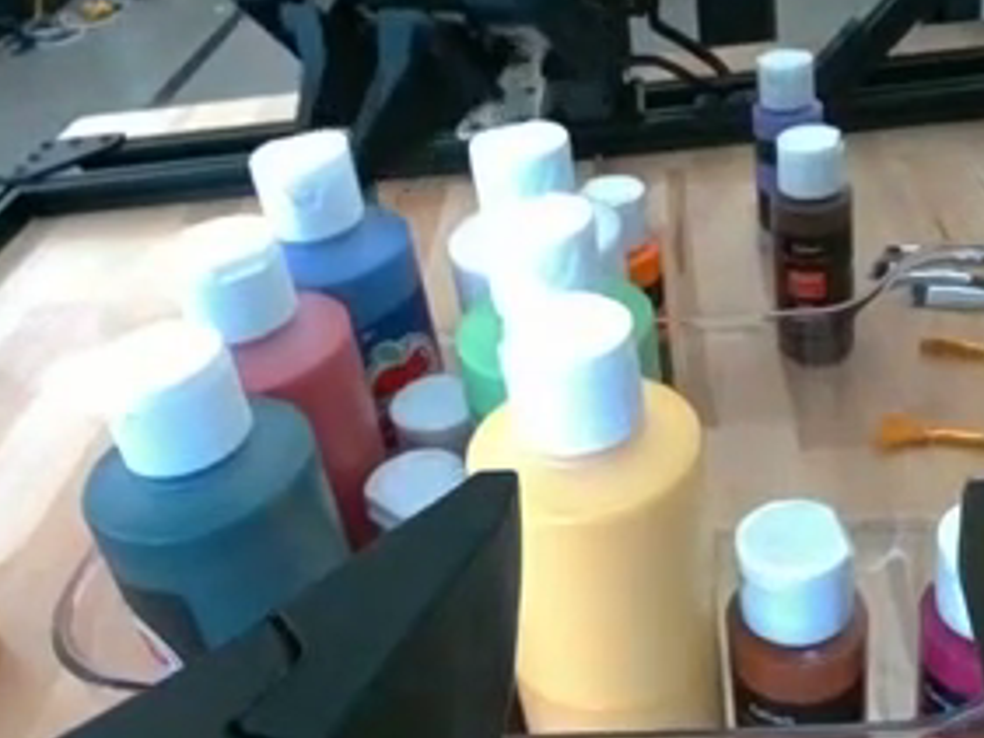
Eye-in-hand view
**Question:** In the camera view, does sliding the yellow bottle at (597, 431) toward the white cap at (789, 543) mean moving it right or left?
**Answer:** Right

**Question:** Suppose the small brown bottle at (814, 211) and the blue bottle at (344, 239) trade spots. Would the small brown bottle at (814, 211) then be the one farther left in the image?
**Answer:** Yes

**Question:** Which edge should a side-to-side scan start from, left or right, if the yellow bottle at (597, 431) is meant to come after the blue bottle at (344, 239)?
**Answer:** Left

